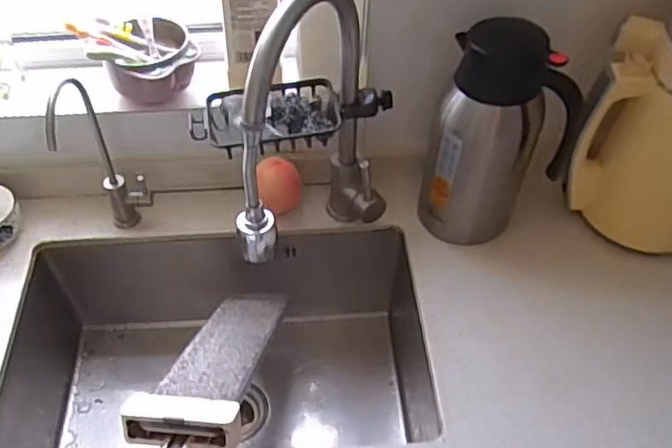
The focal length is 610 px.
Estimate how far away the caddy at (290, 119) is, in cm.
77.7
